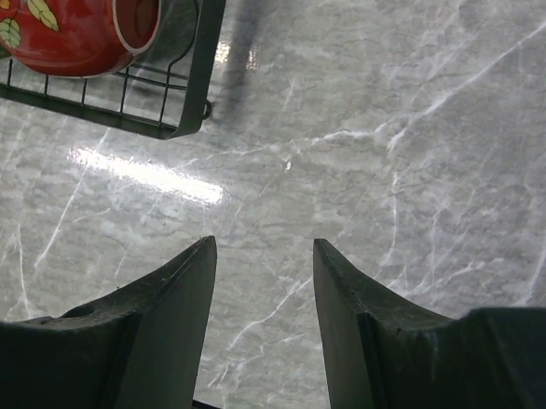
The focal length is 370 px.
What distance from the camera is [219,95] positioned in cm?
31.4

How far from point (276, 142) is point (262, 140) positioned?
1.2cm

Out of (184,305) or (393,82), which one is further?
(393,82)

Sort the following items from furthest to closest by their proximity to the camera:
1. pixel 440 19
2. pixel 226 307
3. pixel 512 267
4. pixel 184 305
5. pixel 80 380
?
pixel 226 307
pixel 512 267
pixel 440 19
pixel 184 305
pixel 80 380

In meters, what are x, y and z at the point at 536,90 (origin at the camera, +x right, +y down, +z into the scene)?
(0.200, -0.087, 0.274)

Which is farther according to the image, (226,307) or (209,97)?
(226,307)

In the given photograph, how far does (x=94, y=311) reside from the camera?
7.6cm

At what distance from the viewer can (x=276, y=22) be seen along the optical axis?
292mm

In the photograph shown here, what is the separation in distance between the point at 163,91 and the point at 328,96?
0.144 metres

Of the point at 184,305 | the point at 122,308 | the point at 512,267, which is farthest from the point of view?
the point at 512,267

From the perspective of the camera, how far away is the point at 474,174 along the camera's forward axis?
296 millimetres

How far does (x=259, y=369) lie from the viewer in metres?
0.380

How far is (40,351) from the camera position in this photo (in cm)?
4.6

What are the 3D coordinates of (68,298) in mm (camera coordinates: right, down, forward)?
(-222, 102, 398)

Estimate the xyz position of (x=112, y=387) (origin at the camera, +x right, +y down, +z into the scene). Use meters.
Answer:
(-0.027, 0.031, 0.062)

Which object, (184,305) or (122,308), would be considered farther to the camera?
(184,305)

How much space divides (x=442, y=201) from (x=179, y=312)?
10.62 inches

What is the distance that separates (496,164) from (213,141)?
0.236 m

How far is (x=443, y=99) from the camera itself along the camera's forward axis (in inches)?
11.25

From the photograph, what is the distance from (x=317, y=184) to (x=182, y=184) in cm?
12.5

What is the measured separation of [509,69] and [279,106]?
0.584ft

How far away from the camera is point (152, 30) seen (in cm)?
26.1

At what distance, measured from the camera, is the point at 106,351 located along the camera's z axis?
5.7 centimetres
